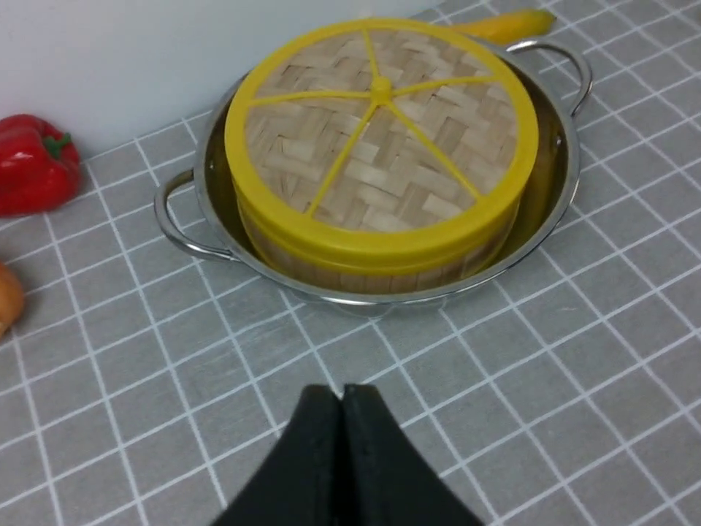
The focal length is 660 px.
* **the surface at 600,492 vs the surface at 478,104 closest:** surface at 600,492
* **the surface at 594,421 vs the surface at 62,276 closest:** surface at 594,421
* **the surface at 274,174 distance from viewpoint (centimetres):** 43
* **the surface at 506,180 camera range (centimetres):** 43
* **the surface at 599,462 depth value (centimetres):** 41
